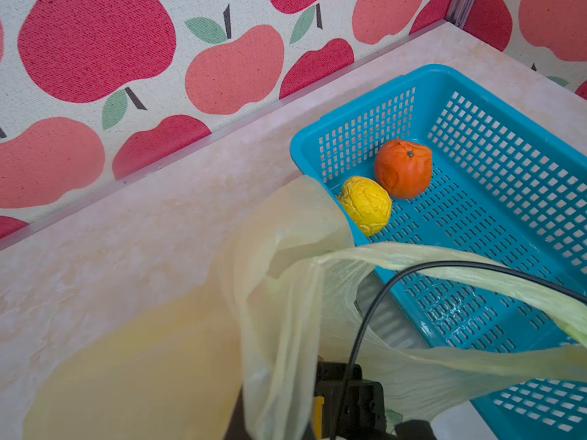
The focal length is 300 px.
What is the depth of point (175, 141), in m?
0.537
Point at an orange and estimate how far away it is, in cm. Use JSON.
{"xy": [403, 159], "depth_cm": 38.6}
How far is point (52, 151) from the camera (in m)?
0.440
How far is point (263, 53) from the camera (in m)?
0.514
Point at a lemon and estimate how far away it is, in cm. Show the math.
Pixel: (365, 199)
Endpoints: (348, 179), (385, 225)
Apparent size = sqrt((385 - 348)^2 + (225 - 179)^2) = 59 px
Real size ≈ 6.9 cm
Distance = focal length * real size / apparent size = 300 * 6.9 / 59 = 35.1 cm
